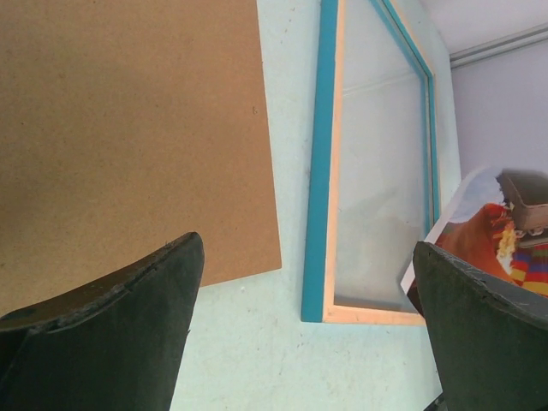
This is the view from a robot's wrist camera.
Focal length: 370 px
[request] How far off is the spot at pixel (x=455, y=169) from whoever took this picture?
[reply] 76.2 centimeters.
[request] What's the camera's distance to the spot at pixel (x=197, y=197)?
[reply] 22.2 centimeters.
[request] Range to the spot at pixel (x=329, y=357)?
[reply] 31.5 centimeters.
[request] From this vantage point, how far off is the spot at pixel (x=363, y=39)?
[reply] 44.8 centimeters.
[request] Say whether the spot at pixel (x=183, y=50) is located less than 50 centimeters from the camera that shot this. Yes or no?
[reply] Yes.
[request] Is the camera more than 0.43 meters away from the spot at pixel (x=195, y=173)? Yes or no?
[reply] No.
